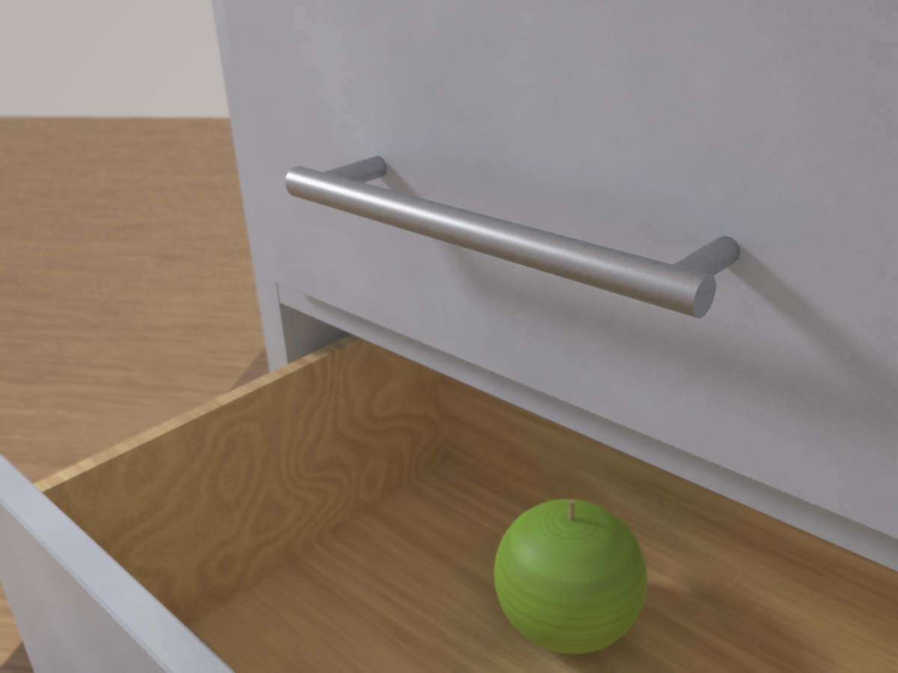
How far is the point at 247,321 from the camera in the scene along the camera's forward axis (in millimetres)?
2704

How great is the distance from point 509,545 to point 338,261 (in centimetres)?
14.7

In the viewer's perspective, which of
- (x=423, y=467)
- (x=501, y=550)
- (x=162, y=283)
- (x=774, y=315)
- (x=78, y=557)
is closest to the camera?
(x=774, y=315)

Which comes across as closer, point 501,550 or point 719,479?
point 719,479

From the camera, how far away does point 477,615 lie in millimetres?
416

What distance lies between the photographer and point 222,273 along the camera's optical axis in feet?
10.072

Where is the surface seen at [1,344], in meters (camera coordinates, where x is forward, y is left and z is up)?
(2.634, 1.376, -0.024)

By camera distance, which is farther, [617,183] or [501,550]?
[501,550]

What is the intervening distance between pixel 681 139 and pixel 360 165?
4.80 inches

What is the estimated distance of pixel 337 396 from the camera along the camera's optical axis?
445mm

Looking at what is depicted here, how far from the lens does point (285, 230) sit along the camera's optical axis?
0.374 meters

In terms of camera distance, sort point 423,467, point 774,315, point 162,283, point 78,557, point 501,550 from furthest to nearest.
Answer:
point 162,283 > point 423,467 > point 501,550 > point 78,557 > point 774,315

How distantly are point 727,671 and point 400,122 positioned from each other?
0.276m

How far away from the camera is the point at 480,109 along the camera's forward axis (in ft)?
0.892

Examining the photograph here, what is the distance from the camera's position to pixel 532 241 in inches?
9.09

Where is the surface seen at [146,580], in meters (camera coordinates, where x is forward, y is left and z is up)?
(0.389, 0.137, -0.111)

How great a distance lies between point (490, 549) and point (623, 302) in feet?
0.773

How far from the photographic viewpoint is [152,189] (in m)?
4.021

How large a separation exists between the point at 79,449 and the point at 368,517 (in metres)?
1.837

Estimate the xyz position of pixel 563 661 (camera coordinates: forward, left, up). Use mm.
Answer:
(389, -52, -148)

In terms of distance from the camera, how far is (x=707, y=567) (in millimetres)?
413

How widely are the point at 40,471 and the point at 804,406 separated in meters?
2.105

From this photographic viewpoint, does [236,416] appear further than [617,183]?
Yes
